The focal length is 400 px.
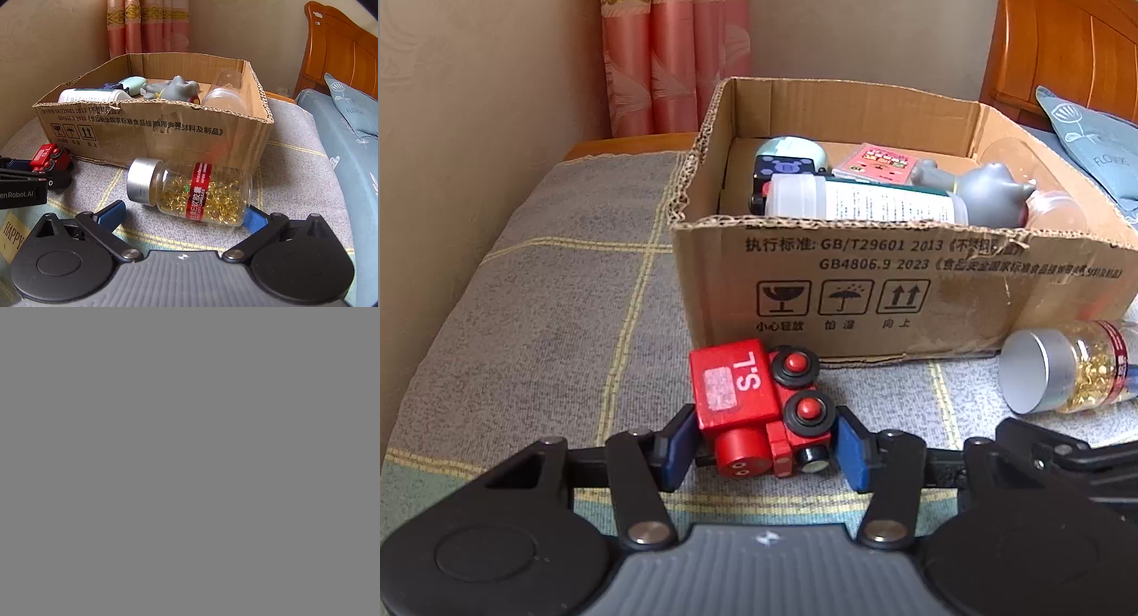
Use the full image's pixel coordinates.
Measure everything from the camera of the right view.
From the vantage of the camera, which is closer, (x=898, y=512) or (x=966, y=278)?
(x=898, y=512)

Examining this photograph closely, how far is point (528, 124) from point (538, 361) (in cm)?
28.3

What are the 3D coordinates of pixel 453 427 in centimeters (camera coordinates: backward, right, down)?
(-14.9, -15.1, 5.7)

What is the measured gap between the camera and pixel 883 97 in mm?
317

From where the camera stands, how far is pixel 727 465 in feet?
0.421

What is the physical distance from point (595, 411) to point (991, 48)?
4.213 ft

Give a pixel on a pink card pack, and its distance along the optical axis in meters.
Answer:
(876, 161), 0.287 meters

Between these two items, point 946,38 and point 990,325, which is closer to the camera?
point 990,325

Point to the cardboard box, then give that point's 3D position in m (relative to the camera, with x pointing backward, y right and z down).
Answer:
(907, 285), at (-0.150, 0.058, -0.009)

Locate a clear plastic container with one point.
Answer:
(1051, 209)

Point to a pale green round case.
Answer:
[793,148]

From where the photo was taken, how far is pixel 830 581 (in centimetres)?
4.8

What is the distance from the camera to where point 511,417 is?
15.8cm

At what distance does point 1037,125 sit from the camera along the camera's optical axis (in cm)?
89.1

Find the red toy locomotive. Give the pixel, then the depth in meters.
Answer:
(758, 406), 0.135 meters

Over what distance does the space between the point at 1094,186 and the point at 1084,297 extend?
9.9 cm

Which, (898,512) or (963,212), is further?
(963,212)

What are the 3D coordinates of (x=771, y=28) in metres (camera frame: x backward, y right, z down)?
(-0.934, 0.032, -0.787)

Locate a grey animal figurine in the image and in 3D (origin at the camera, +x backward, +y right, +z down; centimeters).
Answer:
(984,191), at (-19.1, 12.5, -6.6)

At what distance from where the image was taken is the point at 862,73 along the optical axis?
1027 mm

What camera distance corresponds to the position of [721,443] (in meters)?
0.132

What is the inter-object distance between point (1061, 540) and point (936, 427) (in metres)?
0.123

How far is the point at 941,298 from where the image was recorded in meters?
0.156
